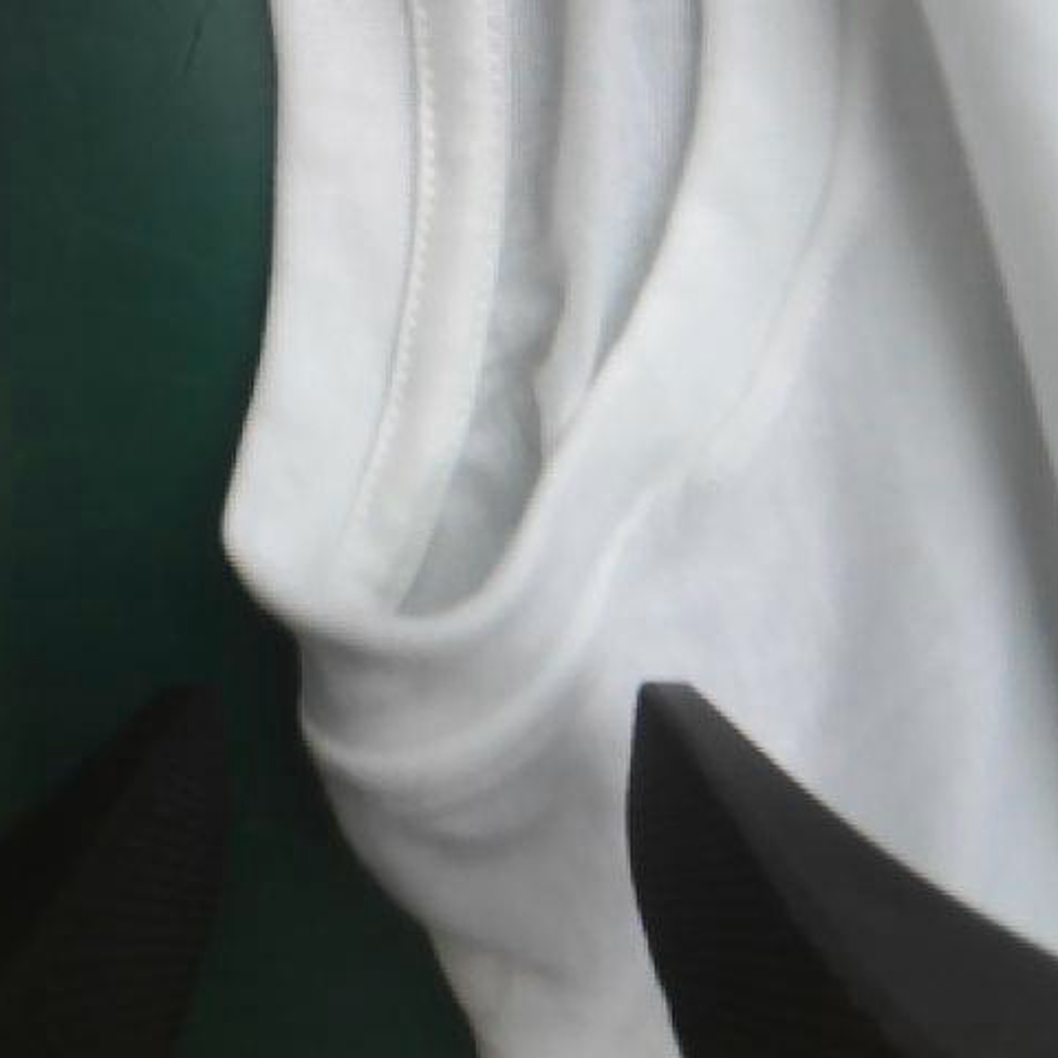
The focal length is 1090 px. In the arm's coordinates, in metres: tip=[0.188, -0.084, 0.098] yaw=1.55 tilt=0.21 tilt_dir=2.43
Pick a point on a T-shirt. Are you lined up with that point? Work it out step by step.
T-shirt: at (457, 554)
Going straight down, the gripper lands at: (422, 706)
Error right in the picture: about 0.005 m
Error up in the picture: about 0.018 m
Picture right, in the arm's axes = (cos(yaw), sin(yaw)) = (cos(1.55), sin(1.55)) = (0.021, 1.000)
Picture up, in the arm's axes = (-sin(yaw), cos(yaw)) = (-1.000, 0.021)
Move = error right * picture right + error up * picture up = 0.005 * (0.021, 1.000) + 0.018 * (-1.000, 0.021) = (-0.018, 0.005) m
Target = tip + move = (0.188, -0.084) + (-0.018, 0.005) = (0.170, -0.079) m
Length of the move = sqrt((-0.018)^2 + 0.005^2) = 0.019 m
Lined up (within 0.02 m)? 0.019 < 0.02, so yes
